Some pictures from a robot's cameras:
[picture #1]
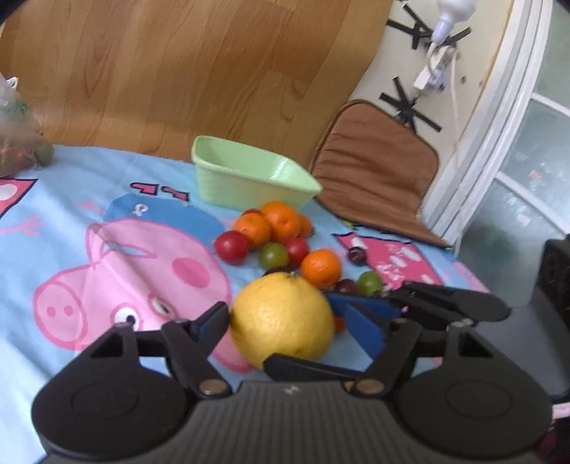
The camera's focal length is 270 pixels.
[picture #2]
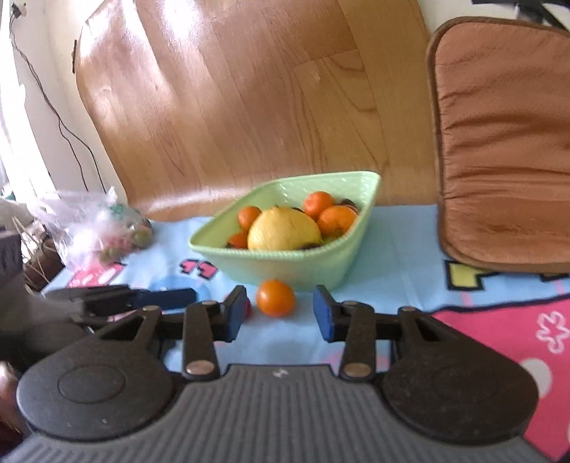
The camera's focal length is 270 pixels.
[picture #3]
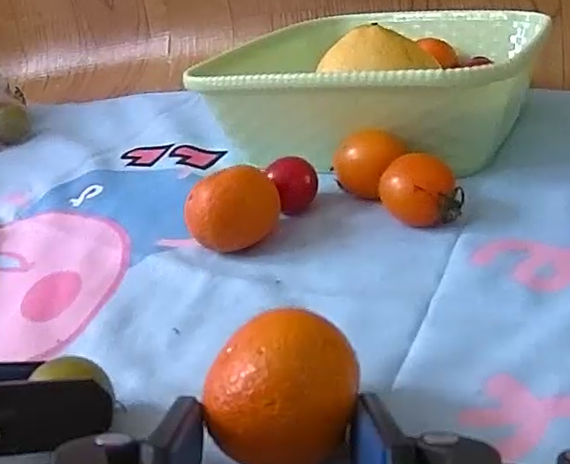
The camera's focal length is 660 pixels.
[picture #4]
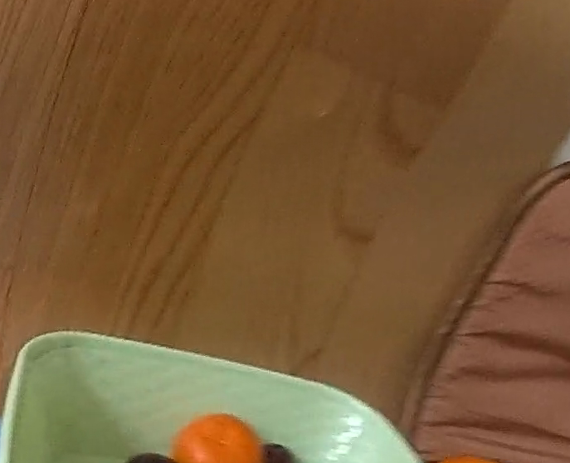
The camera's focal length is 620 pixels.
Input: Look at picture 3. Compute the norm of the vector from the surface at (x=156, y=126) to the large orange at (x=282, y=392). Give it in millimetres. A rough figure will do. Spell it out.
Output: Three hundred thirty-six millimetres
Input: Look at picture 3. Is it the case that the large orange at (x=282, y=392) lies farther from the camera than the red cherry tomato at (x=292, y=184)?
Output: Nope
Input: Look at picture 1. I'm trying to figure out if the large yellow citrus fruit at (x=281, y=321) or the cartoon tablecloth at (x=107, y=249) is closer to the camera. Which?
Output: The large yellow citrus fruit
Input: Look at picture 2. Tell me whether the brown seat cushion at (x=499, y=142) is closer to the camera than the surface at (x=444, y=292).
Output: Nope
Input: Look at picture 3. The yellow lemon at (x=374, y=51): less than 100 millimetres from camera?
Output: Nope
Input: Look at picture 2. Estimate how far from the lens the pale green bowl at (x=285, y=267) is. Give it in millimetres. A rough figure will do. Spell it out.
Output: One hundred ninety-five millimetres
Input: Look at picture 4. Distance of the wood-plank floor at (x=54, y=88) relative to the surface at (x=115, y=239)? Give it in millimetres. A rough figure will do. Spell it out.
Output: Eighty millimetres
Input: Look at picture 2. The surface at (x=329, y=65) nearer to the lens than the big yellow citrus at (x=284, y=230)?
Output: Nope
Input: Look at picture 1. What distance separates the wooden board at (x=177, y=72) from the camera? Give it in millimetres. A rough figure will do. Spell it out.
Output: Three hundred forty millimetres
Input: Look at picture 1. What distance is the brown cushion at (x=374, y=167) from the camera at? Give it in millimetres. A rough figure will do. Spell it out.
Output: Five hundred sixty-seven millimetres
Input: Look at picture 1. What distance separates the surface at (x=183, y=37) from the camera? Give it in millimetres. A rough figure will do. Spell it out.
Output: Three hundred two millimetres
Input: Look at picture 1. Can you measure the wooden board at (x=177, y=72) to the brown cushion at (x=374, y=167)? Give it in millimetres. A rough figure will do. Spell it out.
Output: Four hundred fifty-three millimetres
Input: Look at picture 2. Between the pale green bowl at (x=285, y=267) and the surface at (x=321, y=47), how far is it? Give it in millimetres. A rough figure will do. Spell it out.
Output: Two hundred fifty-nine millimetres
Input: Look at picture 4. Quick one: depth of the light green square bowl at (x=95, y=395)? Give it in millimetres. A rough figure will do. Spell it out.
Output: Two hundred forty-six millimetres
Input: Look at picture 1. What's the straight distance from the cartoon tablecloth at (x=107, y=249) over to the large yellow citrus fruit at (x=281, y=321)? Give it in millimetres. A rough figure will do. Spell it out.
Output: One hundred forty-four millimetres
